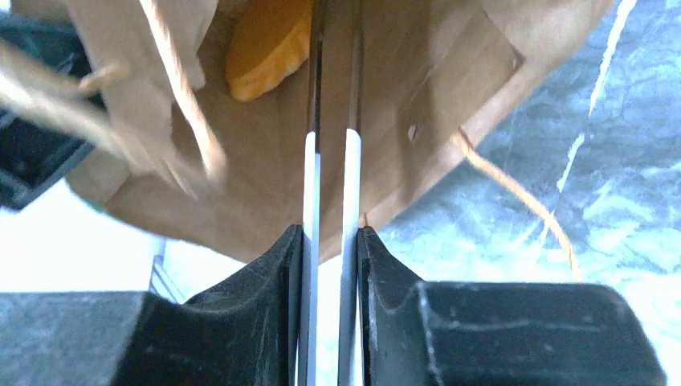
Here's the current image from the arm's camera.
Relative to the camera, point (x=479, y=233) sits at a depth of 210 mm.
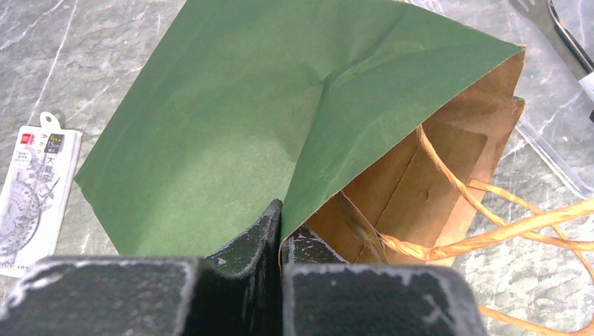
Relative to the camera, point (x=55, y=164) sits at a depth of 357 mm.
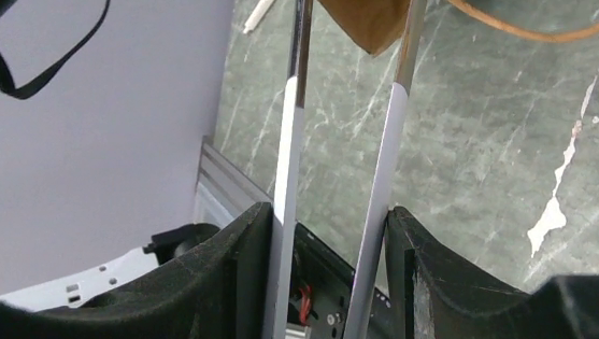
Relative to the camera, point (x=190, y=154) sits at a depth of 726 mm.
